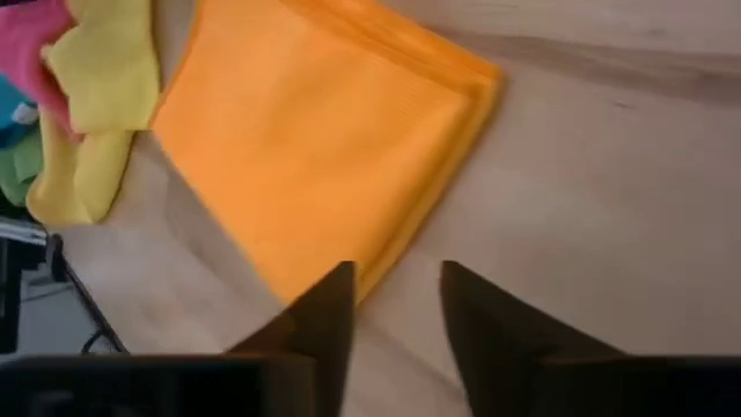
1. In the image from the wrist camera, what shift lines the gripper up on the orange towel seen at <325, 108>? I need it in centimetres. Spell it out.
left: three centimetres; up: four centimetres
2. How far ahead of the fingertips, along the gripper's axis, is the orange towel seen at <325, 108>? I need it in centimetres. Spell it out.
nine centimetres
